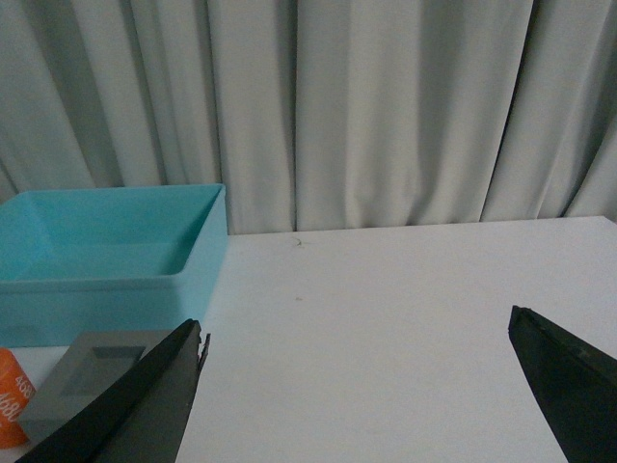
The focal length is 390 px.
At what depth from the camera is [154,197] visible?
59.0 cm

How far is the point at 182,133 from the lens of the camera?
21.72 inches

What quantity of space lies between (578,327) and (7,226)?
0.767m

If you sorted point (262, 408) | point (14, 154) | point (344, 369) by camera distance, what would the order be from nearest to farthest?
point (262, 408) → point (344, 369) → point (14, 154)

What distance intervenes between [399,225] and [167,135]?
1.320 ft

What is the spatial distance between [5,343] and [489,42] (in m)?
0.707

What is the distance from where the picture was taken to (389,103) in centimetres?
54.5

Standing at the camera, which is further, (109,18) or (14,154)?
(14,154)

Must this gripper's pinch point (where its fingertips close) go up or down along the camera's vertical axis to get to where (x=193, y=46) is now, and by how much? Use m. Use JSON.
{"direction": "up", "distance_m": 0.267}

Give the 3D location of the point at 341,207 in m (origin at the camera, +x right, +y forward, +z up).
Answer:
(0.054, 0.629, 0.046)

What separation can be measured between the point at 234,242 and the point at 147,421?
0.574 meters

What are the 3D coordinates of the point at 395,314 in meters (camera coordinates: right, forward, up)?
(0.110, 0.485, -0.100)

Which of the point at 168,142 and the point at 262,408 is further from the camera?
the point at 168,142

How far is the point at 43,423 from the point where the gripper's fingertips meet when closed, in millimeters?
319

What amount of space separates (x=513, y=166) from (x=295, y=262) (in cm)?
37.6

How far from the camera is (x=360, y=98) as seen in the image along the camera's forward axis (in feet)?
1.730

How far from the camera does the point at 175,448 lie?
8.6 cm

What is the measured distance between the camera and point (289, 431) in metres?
0.355

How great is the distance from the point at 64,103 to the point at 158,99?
139 millimetres

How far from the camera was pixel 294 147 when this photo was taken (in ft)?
1.907

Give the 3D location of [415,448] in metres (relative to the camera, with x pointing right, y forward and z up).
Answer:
(0.094, 0.338, -0.188)

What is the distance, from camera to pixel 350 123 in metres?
0.539

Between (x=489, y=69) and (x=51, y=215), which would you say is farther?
(x=51, y=215)

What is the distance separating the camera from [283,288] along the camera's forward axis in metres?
0.533

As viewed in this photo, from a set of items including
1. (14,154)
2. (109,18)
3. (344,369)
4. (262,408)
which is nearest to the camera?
(262,408)

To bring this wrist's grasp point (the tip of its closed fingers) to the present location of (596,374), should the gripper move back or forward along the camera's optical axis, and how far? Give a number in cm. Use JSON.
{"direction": "back", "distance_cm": 2.7}

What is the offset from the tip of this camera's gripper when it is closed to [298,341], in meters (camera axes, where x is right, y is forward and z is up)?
(-0.020, 0.349, -0.101)
